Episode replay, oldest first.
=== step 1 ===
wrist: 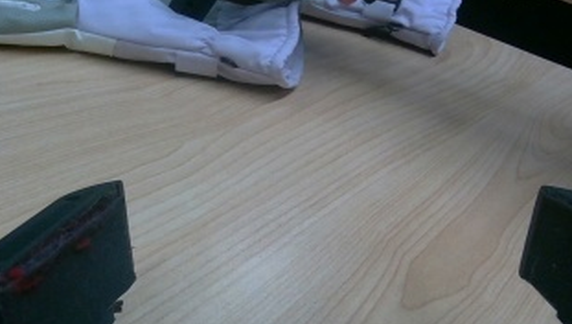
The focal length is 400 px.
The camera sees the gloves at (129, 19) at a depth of 25.5 cm.
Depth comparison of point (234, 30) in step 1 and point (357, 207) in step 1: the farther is point (234, 30) in step 1.
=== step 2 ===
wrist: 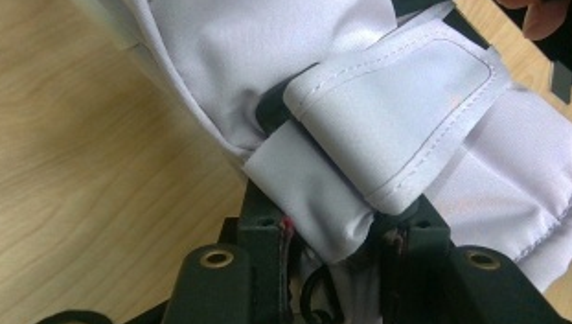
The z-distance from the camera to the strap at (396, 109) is 8.4 cm.
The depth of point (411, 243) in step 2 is 7.6 cm.
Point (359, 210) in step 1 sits 18.8 cm from the camera.
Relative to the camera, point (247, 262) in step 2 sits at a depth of 7.1 cm.
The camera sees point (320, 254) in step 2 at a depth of 8.4 cm.
